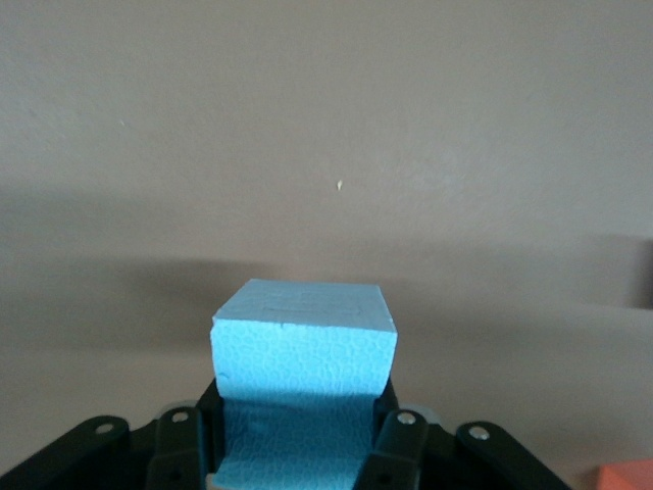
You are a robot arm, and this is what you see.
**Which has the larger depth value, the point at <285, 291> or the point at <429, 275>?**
The point at <429, 275>, it's more distant.

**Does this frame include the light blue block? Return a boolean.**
true

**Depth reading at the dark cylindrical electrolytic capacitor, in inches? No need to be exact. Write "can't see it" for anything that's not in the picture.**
can't see it

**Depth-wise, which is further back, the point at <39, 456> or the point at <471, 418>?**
The point at <471, 418>, it's more distant.

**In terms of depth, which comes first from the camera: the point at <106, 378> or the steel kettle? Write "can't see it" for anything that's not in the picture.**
can't see it

